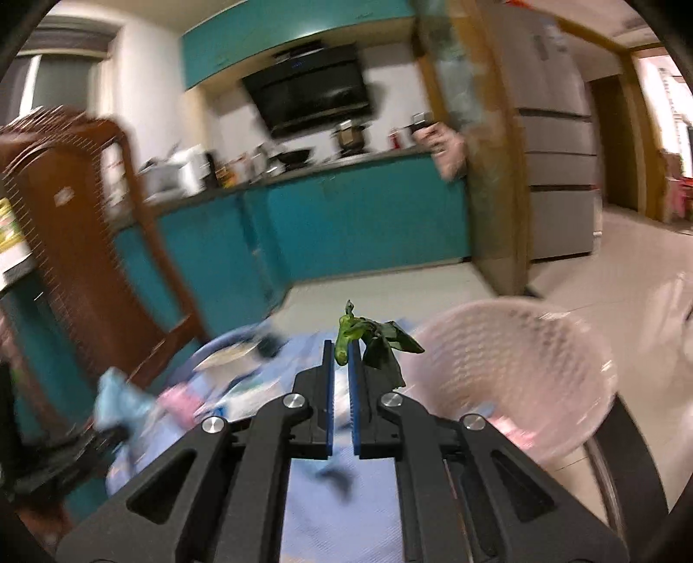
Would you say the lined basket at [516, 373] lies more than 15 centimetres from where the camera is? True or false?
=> True
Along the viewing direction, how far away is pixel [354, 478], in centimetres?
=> The depth is 21.5 centimetres.
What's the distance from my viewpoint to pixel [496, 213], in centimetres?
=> About 108.7 centimetres.
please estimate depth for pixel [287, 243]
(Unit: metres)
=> I'd estimate 1.812 metres.
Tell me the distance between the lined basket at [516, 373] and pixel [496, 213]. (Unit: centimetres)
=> I get 97.0 centimetres.
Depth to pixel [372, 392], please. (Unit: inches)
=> I'd say 3.4 inches.
